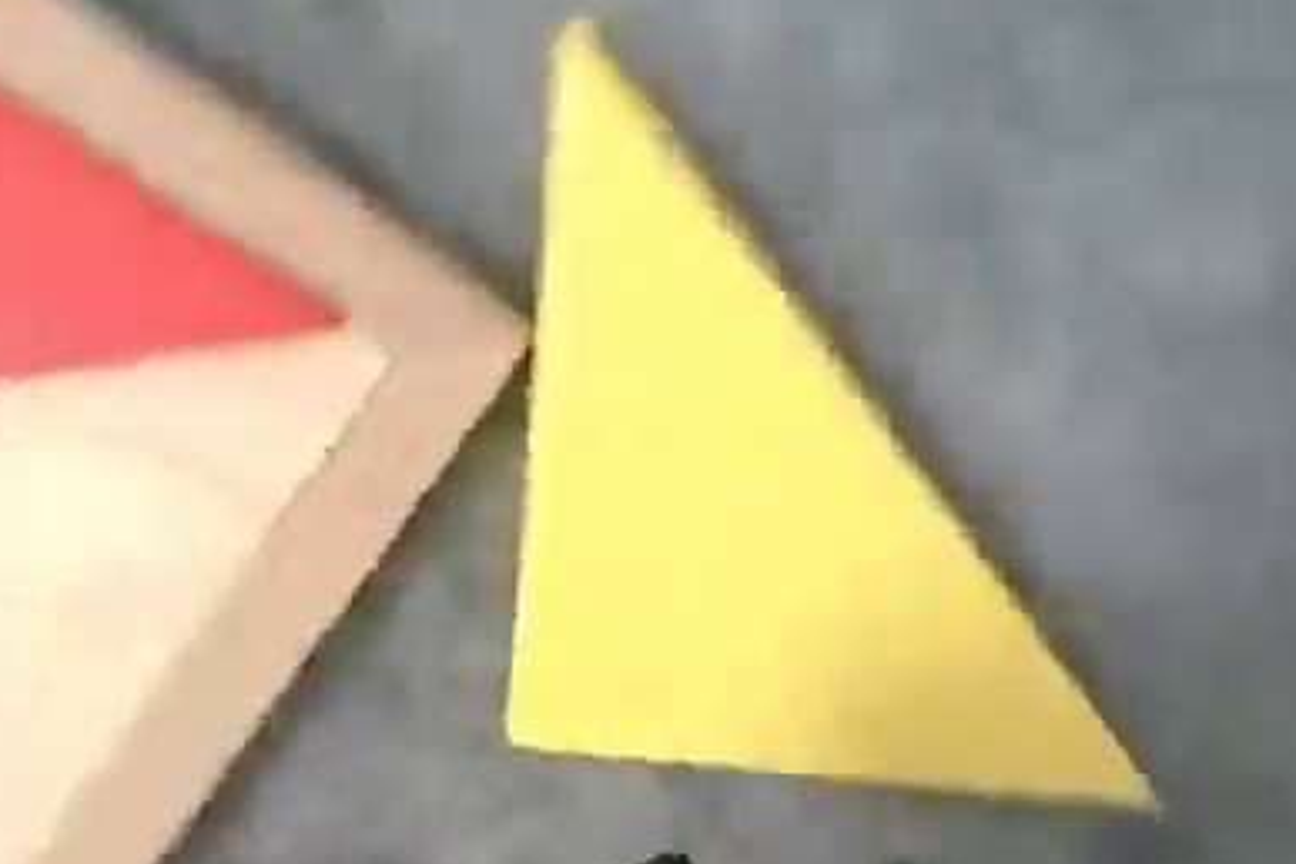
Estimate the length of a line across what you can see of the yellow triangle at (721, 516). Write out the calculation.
True size ≈ 4.5 cm
Opposite edges: (514, 668), (873, 405)
Size in pixels = √((873 − 514)² + (668 − 405)²) = 445 px
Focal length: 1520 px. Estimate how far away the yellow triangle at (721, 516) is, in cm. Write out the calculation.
Depth = focal length × true size / size in pixels = 1520 × 4.5 / 445 = 15.4 cm
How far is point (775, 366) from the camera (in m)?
0.15
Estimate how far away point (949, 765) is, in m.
0.16
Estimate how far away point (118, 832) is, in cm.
15.3
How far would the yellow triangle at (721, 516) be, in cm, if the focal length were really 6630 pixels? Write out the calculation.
Depth = focal length × true size / size in pixels = 6630 × 4.5 / 445 = 67.0 cm
